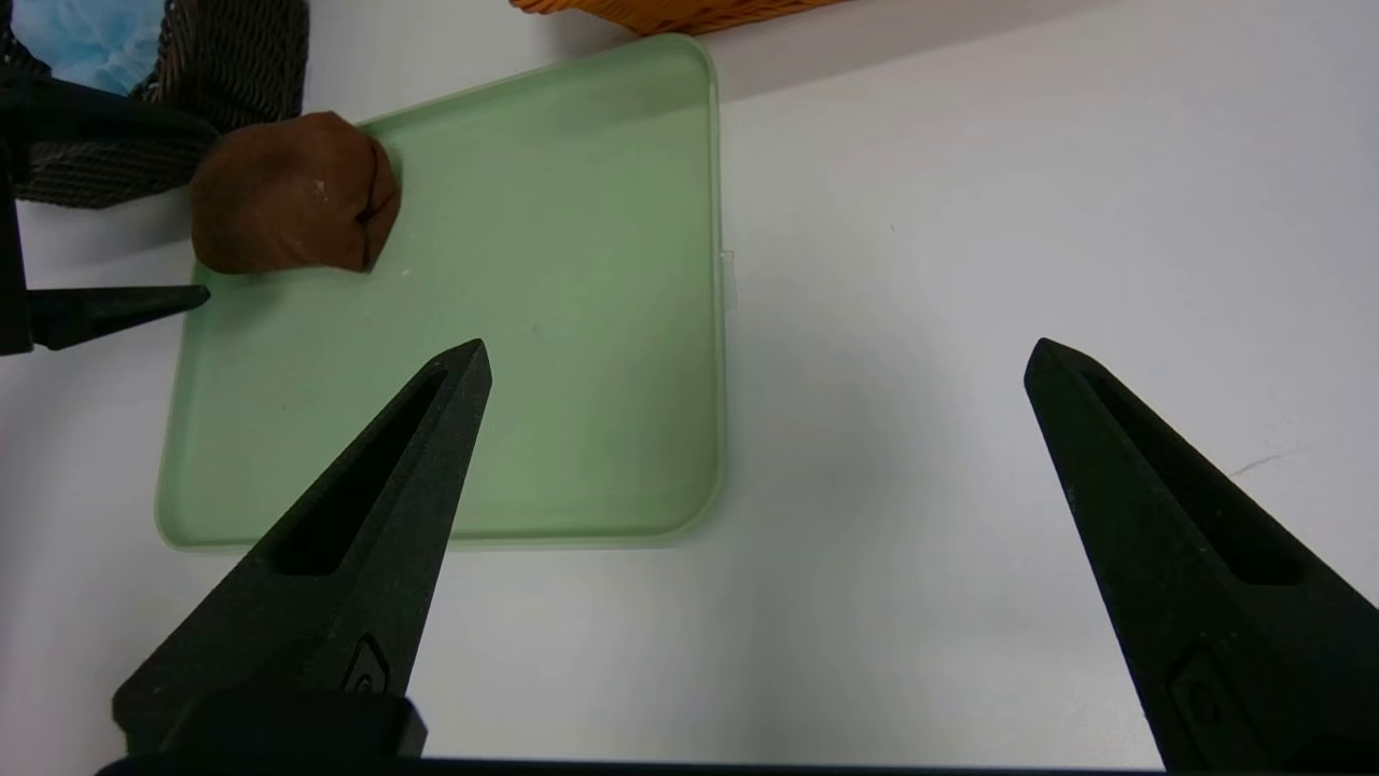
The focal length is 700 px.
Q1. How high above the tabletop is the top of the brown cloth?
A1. 0.061 m

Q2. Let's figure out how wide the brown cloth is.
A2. 0.083 m

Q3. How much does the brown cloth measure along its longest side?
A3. 0.125 m

